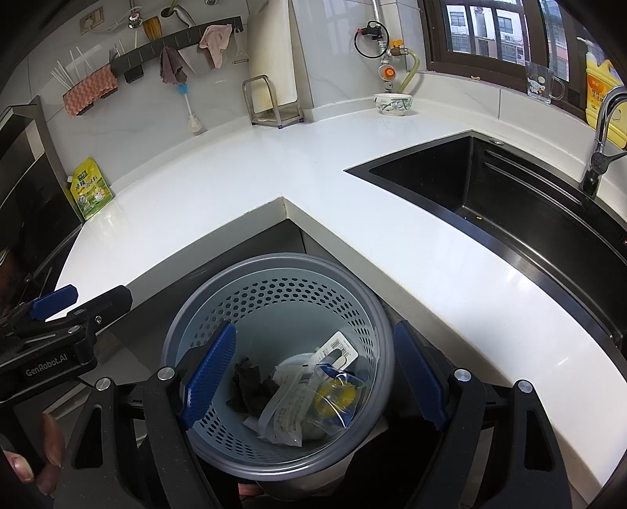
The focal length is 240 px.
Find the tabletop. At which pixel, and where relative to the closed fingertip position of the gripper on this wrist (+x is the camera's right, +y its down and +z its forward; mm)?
[234,176], offset (-138, -193, 248)

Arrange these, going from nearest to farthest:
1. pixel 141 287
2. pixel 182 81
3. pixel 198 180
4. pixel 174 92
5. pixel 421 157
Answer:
pixel 141 287 → pixel 421 157 → pixel 198 180 → pixel 182 81 → pixel 174 92

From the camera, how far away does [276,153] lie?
42.1 cm

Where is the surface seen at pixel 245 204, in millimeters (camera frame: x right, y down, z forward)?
(-90, -81, 295)

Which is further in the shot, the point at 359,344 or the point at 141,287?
the point at 359,344

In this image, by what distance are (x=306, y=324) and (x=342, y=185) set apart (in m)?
0.22

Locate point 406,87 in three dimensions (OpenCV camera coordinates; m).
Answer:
(0.296, -0.577, 0.572)

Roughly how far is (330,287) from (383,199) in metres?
0.13

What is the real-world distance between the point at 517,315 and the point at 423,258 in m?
0.09

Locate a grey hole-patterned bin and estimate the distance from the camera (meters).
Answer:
(274, 297), 0.359 meters

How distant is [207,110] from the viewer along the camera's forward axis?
60.1cm

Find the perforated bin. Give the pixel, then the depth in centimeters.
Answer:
(274, 269), 32.1 centimeters

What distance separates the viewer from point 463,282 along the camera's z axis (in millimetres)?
162

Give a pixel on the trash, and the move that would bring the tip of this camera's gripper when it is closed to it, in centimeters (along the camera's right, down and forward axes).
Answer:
(297, 396), offset (-2.6, 15.1, 18.8)

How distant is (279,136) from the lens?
0.52 metres

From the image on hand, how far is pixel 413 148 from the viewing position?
1.171 feet

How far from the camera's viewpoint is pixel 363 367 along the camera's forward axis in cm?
33.6

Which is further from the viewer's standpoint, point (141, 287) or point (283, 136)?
point (283, 136)

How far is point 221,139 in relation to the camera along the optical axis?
0.65 metres

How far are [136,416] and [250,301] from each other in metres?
0.30

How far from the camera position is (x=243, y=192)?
1.056 feet
